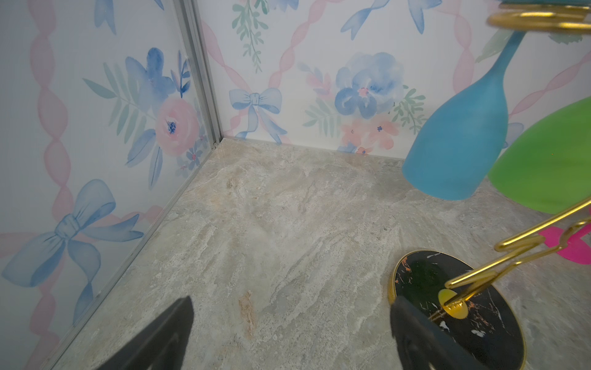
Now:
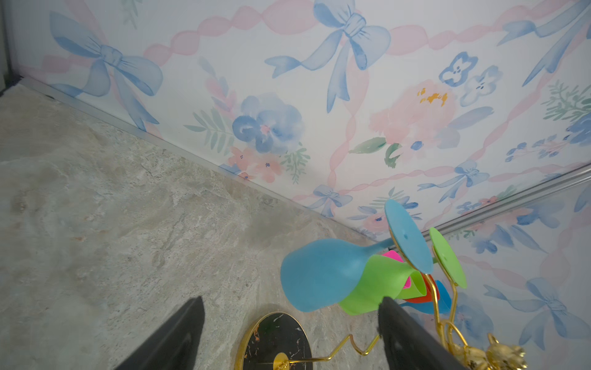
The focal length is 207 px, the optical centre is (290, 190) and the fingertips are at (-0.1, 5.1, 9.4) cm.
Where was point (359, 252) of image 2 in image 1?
[489, 75]
